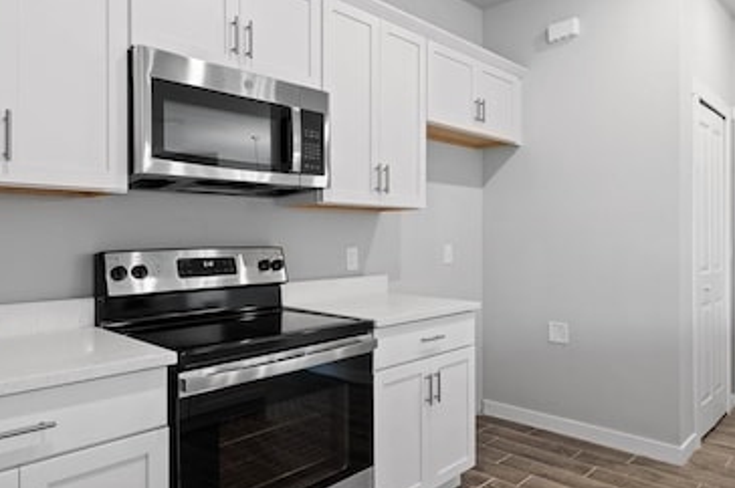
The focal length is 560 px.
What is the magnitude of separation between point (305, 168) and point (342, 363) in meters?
0.82

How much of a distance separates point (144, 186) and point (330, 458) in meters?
1.23

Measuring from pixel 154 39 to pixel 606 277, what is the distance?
273 centimetres

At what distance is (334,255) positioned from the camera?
117 inches

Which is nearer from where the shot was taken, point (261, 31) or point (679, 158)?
point (261, 31)

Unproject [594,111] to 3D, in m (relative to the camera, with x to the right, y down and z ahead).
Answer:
(1.40, -0.82, 3.36)

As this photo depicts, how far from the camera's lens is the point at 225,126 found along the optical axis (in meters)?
2.12

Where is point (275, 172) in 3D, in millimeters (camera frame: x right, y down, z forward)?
(-360, -290, 2276)

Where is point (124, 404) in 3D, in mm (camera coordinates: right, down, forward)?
(-643, 426, 1556)

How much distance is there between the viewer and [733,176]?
154 inches

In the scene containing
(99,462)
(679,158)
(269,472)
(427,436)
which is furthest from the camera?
(679,158)

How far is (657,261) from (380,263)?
1579mm

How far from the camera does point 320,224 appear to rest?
9.48ft

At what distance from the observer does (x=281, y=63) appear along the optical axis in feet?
7.53

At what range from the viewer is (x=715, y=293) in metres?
3.61

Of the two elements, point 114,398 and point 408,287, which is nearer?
point 114,398

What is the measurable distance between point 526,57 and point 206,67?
242cm

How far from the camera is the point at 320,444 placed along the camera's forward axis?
2.07 meters

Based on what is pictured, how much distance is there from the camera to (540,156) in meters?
3.62

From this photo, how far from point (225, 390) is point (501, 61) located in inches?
106

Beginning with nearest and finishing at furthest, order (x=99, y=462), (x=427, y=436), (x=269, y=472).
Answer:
(x=99, y=462) < (x=269, y=472) < (x=427, y=436)

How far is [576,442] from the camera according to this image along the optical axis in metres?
3.41

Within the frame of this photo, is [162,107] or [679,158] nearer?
[162,107]
